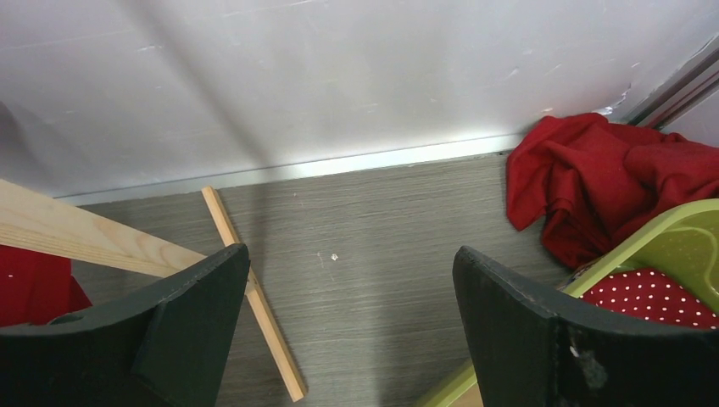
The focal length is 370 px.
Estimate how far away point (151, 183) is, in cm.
49.3
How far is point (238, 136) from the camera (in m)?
0.416
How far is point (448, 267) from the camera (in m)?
0.423
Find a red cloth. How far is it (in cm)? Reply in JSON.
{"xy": [600, 174], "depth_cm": 37.6}
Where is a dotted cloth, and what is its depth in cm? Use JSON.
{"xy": [638, 292], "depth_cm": 35.0}
